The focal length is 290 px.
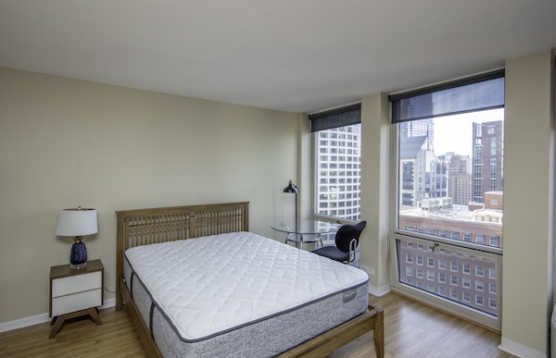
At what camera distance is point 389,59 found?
2.56 m

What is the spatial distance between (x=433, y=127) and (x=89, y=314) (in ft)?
14.1

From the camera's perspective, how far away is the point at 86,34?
6.91 ft

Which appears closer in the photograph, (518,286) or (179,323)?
(179,323)

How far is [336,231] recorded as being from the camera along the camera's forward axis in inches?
144

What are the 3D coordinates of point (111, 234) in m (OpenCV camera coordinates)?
(-1.95, 0.65, 3.36)

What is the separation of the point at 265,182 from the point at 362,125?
174 centimetres

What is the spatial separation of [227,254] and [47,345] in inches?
68.9

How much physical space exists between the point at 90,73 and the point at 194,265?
7.37 feet

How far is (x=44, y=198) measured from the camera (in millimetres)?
2986

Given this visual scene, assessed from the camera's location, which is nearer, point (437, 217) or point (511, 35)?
point (511, 35)

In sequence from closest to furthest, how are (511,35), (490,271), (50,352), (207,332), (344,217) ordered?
(207,332)
(511,35)
(50,352)
(490,271)
(344,217)

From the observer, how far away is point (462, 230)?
10.2 ft

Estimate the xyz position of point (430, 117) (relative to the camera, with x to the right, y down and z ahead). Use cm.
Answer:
(178, -72, 335)

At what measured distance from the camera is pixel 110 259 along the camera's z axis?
3354mm

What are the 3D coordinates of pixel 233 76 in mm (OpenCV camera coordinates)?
(-475, -1090, 3029)

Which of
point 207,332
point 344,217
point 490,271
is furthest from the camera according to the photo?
point 344,217

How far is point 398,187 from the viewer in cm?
377

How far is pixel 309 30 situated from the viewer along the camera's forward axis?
2028 millimetres

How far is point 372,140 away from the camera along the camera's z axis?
12.3 feet

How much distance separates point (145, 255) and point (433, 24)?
323 centimetres

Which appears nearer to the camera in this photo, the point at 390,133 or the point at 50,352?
the point at 50,352

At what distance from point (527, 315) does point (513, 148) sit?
143 centimetres
